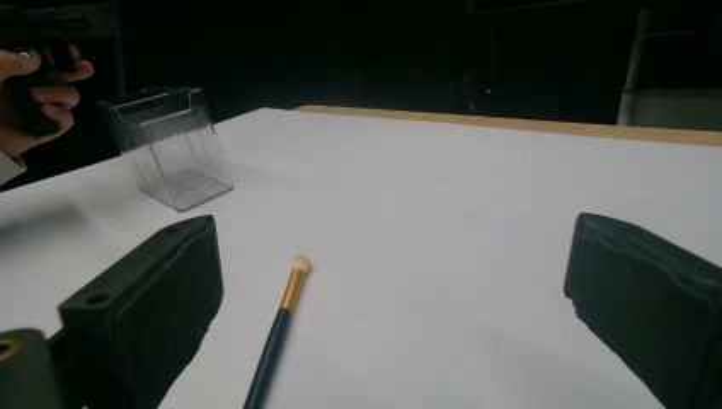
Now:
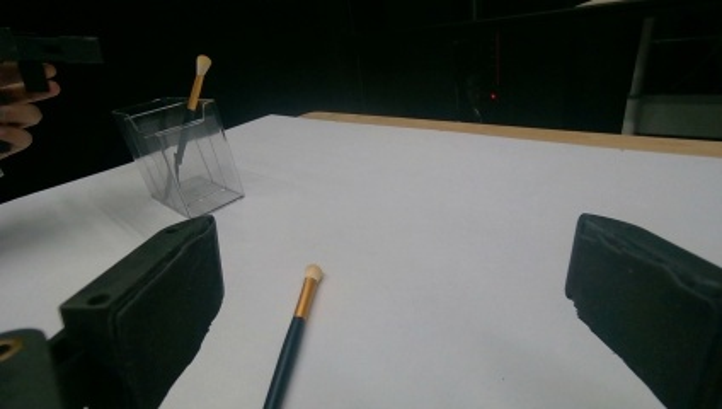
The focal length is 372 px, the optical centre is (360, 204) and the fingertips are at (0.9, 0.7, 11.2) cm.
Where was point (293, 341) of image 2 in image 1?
[278, 334]
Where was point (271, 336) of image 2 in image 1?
[257, 330]
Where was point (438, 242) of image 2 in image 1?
[432, 235]
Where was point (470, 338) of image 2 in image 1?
[464, 332]
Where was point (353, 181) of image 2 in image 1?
[345, 172]
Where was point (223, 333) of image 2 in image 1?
[213, 328]
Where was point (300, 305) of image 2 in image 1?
[287, 297]
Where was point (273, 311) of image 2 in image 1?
[259, 303]
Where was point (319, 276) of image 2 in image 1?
[307, 268]
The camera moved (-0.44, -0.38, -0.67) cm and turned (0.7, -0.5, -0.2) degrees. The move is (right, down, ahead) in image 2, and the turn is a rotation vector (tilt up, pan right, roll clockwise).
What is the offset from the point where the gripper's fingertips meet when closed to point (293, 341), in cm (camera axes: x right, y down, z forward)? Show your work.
In image 1: (278, 334)
Lens distortion: small
Corrected for the turn = (278, 334) rotated by (-0.7, 0.5, 0.2) degrees = (281, 339)
Parallax in x = 281 − 293 = -12 px
Pixels from centre = 281 − 360 = -79 px
Depth = (focal length × move right − pixels from centre × move ahead) ÷ parallax = (372 × (-0.44) − (-79) × (-0.67)) ÷ (-12) = (-163.68 − 52.93) ÷ (-12) = -216.61 ÷ (-12) = 18.1 cm
Right of the camera = (x − centre x) × depth ÷ focal length = (293 − 360) × 18.1 ÷ 372 = -3.3 cm
Down from the camera = (y − centre y) × depth ÷ focal length = (341 − 204) × 18.1 ÷ 372 = 6.7 cm
From the fingertips = (right, down, depth) − fingertips = (-3.3, 6.7, 18.1) − (0.9, 0.7, 11.2) = (-4.2, 6.0, 6.9) cm
Between the fingers? no
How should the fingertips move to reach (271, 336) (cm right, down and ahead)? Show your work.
In image 1: (257, 330)
Lens distortion: small
Corrected for the turn = (257, 330) rotated by (-0.7, 0.5, 0.2) degrees = (260, 334)
Parallax in x = 260 − 271 = -11 px
Pixels from centre = 260 − 360 = -100 px
Depth = (focal length × move right − pixels from centre × move ahead) ÷ parallax = (372 × (-0.44) − (-100) × (-0.67)) ÷ (-11) = (-163.68 − 67) ÷ (-11) = -230.68 ÷ (-11) = 21.0 cm
Right of the camera = (x − centre x) × depth ÷ focal length = (271 − 360) × 21.0 ÷ 372 = -5.0 cm
Down from the camera = (y − centre y) × depth ÷ focal length = (336 − 204) × 21.0 ÷ 372 = 7.5 cm
From the fingertips = (right, down, depth) − fingertips = (-5.0, 7.5, 21.0) − (0.9, 0.7, 11.2) = (-5.9, 6.8, 9.8) cm
Between the fingers? no
